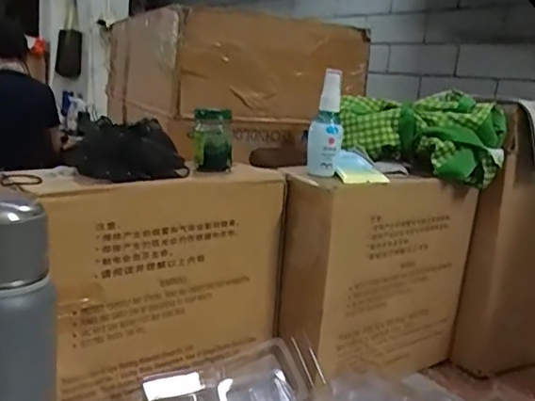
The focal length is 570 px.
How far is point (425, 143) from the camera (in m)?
0.703
